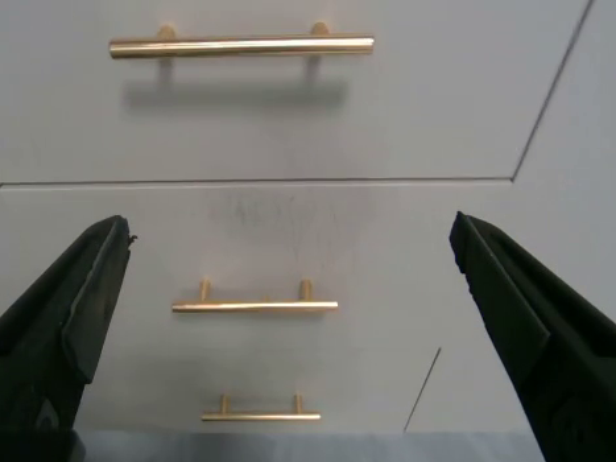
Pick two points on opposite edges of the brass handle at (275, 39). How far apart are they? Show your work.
True size ≈ 15.4 cm
Endpoints: (109, 43), (372, 37)
Apparent size = √((372 - 109)² + (43 - 37)²) = 263 px
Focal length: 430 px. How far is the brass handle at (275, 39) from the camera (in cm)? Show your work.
Depth = focal length × true size / apparent size = 430 × 15.4 / 263 = 25.2 cm
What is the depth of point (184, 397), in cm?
63.3
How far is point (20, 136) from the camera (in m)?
0.322
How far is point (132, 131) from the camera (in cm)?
32.4
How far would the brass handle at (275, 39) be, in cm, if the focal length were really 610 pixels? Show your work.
Depth = focal length × true size / apparent size = 610 × 15.4 / 263 = 35.7 cm
